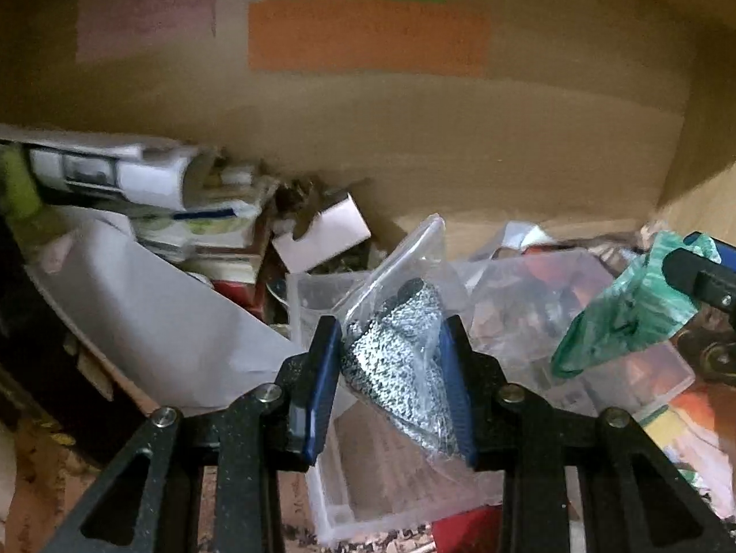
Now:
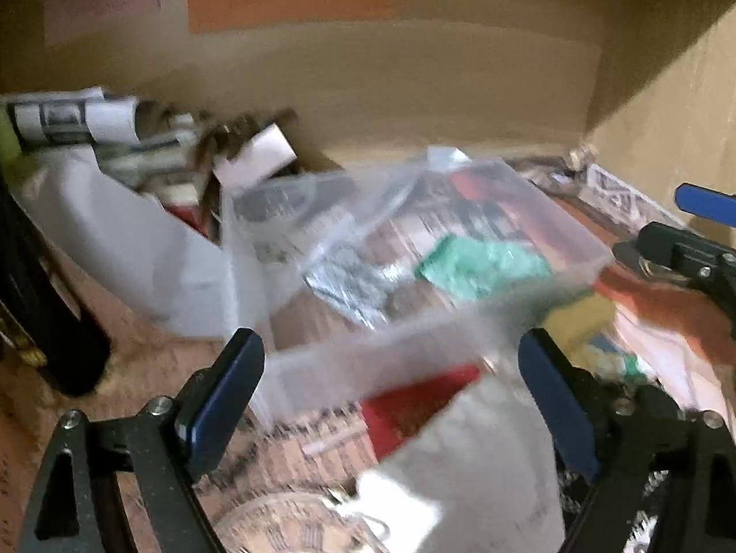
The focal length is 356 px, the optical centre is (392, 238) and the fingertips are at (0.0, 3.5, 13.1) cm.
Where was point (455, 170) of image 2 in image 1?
[530, 248]
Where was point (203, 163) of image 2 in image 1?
[262, 236]
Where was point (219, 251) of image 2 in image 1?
[278, 336]
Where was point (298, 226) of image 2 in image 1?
[366, 312]
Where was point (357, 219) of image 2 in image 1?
[429, 304]
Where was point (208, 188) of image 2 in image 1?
[264, 261]
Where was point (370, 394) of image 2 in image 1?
[441, 515]
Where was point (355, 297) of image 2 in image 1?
[425, 404]
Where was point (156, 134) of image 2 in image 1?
[207, 194]
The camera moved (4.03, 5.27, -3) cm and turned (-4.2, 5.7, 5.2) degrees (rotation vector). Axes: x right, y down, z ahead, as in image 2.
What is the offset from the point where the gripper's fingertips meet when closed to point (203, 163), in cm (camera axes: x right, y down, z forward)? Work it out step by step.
Same point in image 1: (262, 236)
Lens distortion: too large to triangulate
Depth ~ 26.3 cm
Right of the camera ~ -15.8 cm
Down from the camera ~ -6.3 cm
Offset = (right, down, depth) - fingertips = (-15.8, -6.3, 26.3) - (0.0, 3.5, 13.1) = (-15.8, -9.8, 13.2) cm
Is that point where the fingertips would close? no
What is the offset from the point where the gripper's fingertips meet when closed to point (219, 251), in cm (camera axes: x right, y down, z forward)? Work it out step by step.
Same point in image 1: (278, 336)
Lens distortion: too large to triangulate
Depth ~ 27.7 cm
Right of the camera ~ -14.7 cm
Down from the camera ~ 1.1 cm
Offset = (right, down, depth) - fingertips = (-14.7, 1.1, 27.7) - (0.0, 3.5, 13.1) = (-14.7, -2.4, 14.6) cm
Is that point where the fingertips would close? no
